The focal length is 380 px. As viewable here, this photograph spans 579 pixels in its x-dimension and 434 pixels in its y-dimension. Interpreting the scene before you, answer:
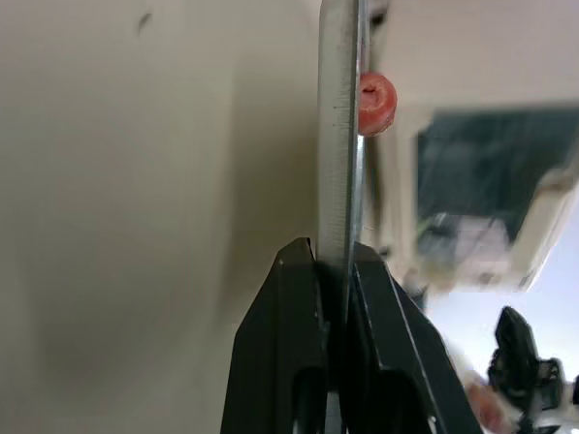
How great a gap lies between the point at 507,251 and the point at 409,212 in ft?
0.490

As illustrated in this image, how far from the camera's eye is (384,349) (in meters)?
0.060

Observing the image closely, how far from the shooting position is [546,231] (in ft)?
1.514

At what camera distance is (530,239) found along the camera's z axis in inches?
18.72

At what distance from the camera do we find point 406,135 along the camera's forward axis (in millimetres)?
379

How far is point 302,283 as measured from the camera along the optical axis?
0.227 ft

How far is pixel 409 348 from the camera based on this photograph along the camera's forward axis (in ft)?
0.198

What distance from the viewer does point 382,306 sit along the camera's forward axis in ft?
0.215

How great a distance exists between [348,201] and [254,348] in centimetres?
3.0

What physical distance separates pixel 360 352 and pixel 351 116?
0.135 ft

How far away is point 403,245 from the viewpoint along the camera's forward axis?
1.685ft

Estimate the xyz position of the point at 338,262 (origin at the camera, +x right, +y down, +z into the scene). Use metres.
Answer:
(0.009, 0.008, 0.071)

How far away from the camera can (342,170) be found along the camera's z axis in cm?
7.0

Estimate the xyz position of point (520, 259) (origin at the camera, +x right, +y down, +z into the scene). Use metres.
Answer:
(0.304, 0.056, 0.495)

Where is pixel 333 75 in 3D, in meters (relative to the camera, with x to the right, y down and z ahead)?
(0.008, -0.027, 0.072)
